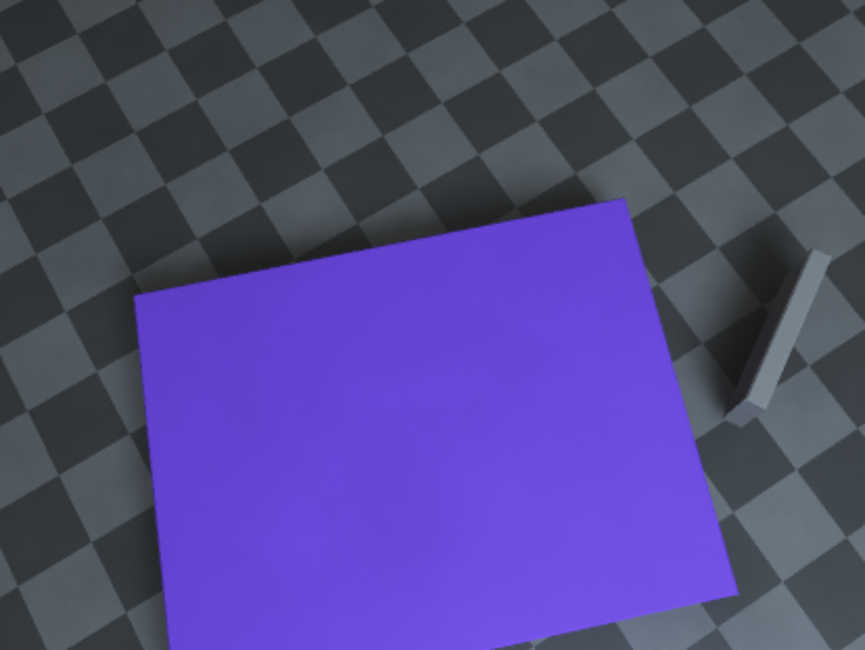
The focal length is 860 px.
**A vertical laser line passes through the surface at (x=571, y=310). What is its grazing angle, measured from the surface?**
90 deg

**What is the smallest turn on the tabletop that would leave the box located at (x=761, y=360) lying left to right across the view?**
62 deg

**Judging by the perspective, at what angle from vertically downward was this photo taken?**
19 deg

